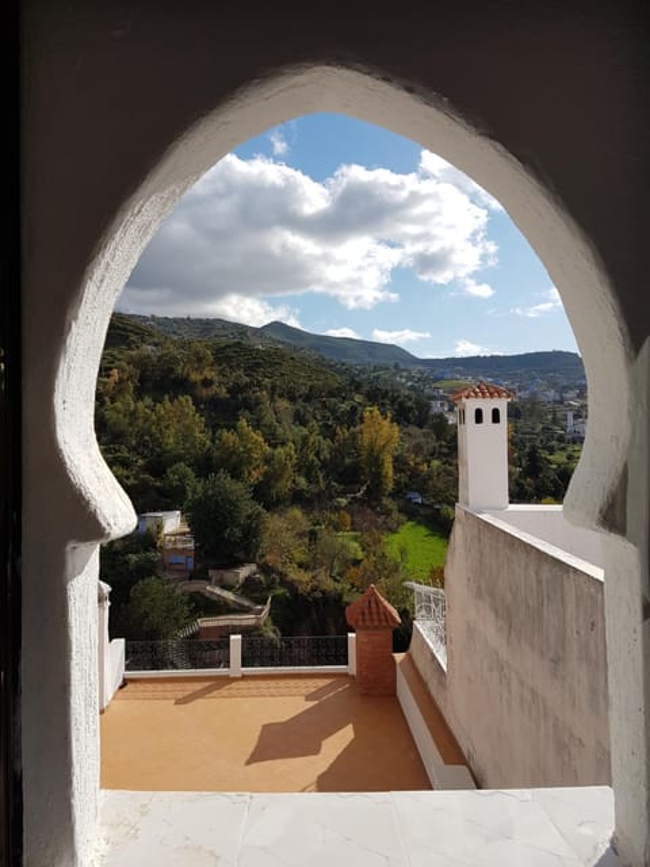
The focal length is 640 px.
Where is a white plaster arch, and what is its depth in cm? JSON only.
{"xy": [421, 130], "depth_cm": 109.3}
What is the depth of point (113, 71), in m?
1.030
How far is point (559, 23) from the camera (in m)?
1.035
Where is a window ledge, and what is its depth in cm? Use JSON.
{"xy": [360, 828], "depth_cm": 110.0}
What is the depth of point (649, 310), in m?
1.016
